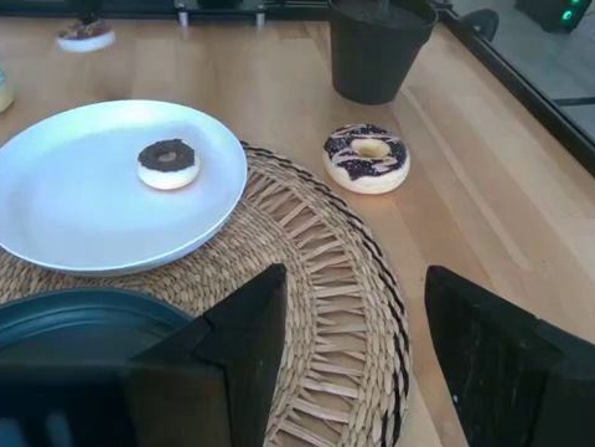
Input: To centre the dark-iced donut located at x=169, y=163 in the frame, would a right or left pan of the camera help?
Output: Left.
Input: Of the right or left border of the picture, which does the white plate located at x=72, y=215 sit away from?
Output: Right.
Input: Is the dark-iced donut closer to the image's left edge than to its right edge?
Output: Yes.
